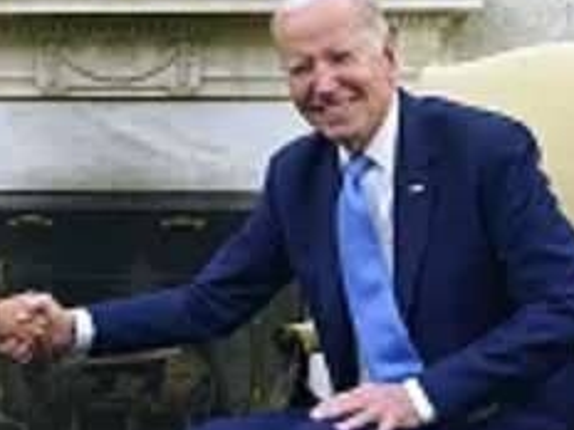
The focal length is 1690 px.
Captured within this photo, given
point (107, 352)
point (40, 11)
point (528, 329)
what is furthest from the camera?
point (40, 11)

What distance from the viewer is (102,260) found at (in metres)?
5.27

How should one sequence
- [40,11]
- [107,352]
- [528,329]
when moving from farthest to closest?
[40,11]
[107,352]
[528,329]

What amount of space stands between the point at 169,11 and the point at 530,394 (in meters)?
2.51

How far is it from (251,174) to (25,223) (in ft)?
2.37

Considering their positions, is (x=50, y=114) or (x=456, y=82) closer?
(x=456, y=82)

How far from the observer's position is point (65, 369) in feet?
17.3

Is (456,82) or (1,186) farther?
(1,186)

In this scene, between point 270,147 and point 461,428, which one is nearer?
point 461,428

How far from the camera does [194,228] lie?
207 inches

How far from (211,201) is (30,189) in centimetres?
56

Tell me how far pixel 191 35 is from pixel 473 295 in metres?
2.54

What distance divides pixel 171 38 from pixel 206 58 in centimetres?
12

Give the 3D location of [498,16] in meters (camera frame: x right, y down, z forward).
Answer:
(0.65, -0.62, 5.30)

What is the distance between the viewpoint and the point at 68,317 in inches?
121

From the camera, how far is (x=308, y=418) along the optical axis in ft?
8.76

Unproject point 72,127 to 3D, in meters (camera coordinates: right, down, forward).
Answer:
(-0.66, -0.27, 5.18)

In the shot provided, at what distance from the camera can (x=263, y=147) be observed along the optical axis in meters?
5.18

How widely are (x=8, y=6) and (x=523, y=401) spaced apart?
2.67 m

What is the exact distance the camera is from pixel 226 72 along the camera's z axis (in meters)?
5.14

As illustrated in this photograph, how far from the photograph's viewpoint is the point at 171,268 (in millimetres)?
5295

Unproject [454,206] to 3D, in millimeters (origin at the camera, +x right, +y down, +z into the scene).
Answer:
(268, -14, 2747)

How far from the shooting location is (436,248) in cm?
273
